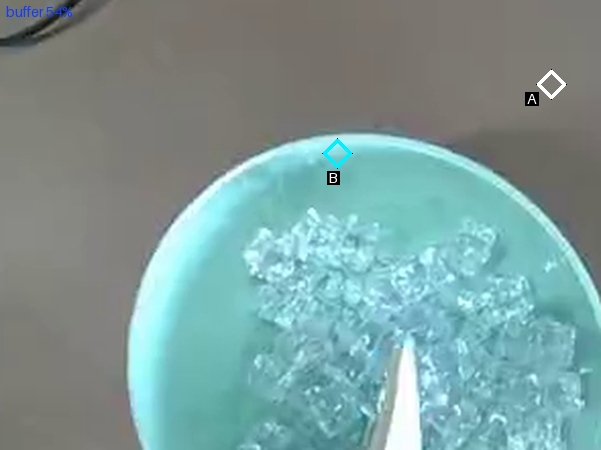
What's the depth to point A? Maybe 366 mm.
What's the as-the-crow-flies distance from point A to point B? Around 123 mm.
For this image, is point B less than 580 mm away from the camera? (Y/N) Y
